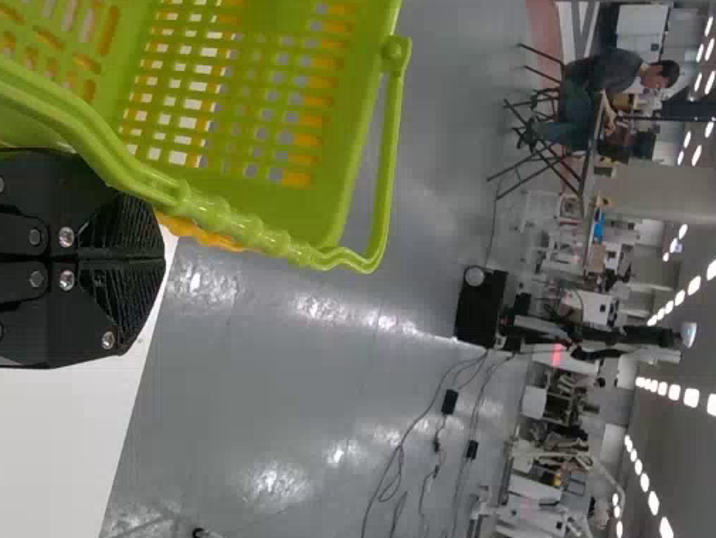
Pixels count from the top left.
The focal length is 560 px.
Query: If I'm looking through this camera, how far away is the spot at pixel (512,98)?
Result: Roughly 468.1 centimetres.
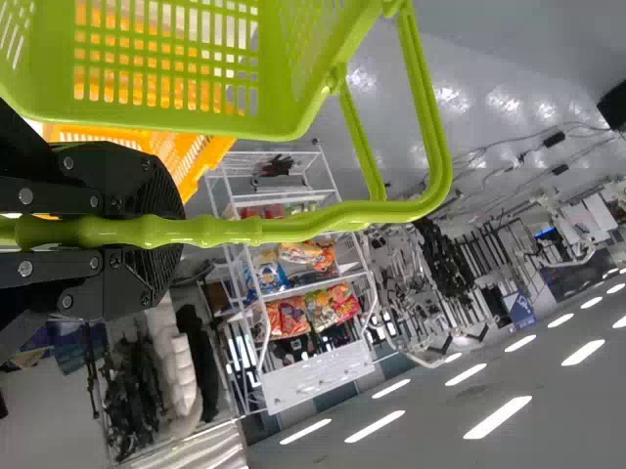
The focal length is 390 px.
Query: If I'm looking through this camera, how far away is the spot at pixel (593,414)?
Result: Roughly 377.9 centimetres.
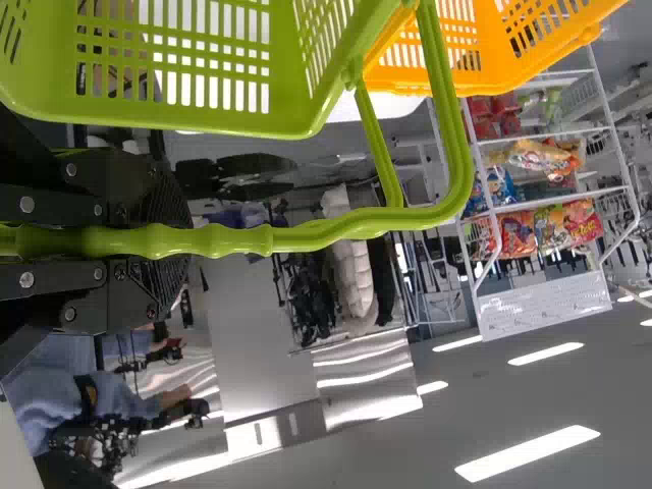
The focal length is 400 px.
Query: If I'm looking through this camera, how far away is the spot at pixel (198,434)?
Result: Roughly 359.4 centimetres.
